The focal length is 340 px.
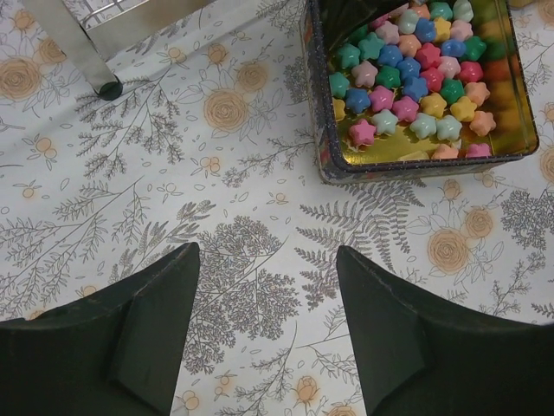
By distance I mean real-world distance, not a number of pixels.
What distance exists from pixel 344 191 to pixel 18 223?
0.904 ft

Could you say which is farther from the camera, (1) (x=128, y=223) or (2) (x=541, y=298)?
(2) (x=541, y=298)

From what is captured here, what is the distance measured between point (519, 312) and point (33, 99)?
0.47 metres

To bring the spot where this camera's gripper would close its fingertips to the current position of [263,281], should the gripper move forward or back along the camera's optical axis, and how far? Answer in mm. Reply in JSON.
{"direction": "forward", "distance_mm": 136}

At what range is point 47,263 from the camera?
0.893 feet

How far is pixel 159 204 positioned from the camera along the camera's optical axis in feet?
0.94

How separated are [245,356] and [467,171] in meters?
0.25

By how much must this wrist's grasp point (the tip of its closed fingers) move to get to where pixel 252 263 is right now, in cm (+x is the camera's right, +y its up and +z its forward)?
(-1.4, -2.6, 13.8)

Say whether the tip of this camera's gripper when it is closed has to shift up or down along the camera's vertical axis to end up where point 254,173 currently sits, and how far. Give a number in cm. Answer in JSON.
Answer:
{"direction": "up", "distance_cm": 5.1}

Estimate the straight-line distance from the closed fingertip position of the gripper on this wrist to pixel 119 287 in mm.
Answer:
69

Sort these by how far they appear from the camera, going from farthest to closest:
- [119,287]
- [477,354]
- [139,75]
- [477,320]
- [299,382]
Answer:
[139,75] → [299,382] → [119,287] → [477,320] → [477,354]

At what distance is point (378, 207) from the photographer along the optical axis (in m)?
0.30

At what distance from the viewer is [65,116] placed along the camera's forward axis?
0.953 feet

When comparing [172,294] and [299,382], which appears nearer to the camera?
[172,294]

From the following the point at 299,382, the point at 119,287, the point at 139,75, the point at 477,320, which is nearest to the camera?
the point at 477,320

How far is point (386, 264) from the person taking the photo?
11.72 inches

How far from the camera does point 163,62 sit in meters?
0.30

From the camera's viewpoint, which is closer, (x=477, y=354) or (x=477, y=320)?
(x=477, y=354)

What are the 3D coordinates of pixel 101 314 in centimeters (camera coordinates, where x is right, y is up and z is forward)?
(-3.6, -2.2, 7.2)

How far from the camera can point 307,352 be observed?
28.1cm

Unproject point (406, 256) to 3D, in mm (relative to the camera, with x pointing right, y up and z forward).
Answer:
(121, -40, 300)

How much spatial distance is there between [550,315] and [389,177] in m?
0.20

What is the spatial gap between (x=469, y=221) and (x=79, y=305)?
325 millimetres

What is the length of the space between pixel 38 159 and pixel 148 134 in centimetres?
9.3

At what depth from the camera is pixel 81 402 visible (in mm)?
64

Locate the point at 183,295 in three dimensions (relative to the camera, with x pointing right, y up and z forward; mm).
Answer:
(-32, -31, 126)

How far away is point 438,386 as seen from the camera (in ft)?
0.20
